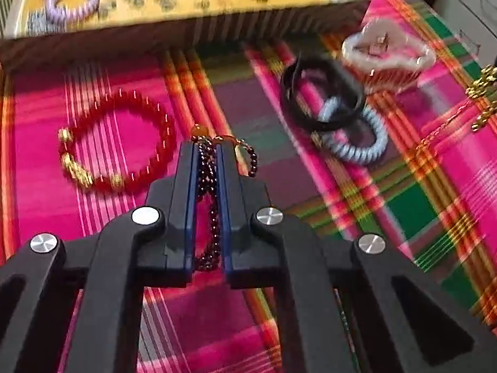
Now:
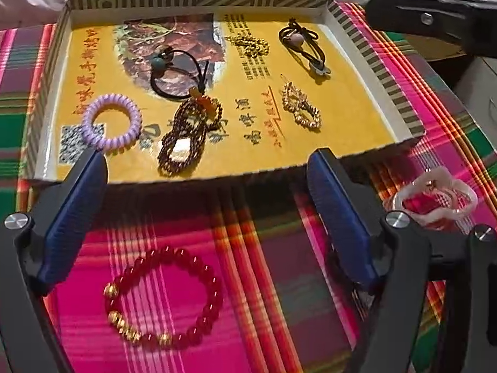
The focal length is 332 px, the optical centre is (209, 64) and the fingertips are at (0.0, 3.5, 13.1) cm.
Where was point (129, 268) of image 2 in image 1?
[83, 115]
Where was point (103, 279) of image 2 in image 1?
[59, 127]
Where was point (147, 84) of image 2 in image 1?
out of view
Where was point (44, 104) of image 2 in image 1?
out of view
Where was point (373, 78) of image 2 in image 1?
out of view
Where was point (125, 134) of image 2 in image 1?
[84, 7]
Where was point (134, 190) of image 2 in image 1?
[90, 43]
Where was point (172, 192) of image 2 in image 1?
[127, 50]
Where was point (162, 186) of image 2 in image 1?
[115, 35]
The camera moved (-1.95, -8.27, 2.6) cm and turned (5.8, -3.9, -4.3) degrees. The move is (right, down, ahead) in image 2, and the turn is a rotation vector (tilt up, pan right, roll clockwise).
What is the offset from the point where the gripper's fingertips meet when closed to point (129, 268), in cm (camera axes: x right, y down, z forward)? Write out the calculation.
Match in image 1: (83, 115)
Lens distortion: too large to triangulate
Depth: about 17.8 cm
Right of the camera: about -5.1 cm
Down from the camera: about 13.0 cm
Offset = (right, down, depth) - fingertips = (-5.1, 13.0, 17.8) - (0.0, 3.5, 13.1) = (-5.1, 9.5, 4.7) cm
Between the fingers? no
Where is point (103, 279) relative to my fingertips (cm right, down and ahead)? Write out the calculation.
Match in image 1: (59, 127)
Lens distortion: too large to triangulate
Depth: about 17.3 cm
Right of the camera: about -6.8 cm
Down from the camera: about 13.8 cm
Offset = (right, down, depth) - fingertips = (-6.8, 13.8, 17.3) - (0.0, 3.5, 13.1) = (-6.8, 10.3, 4.2) cm
Between the fingers? no
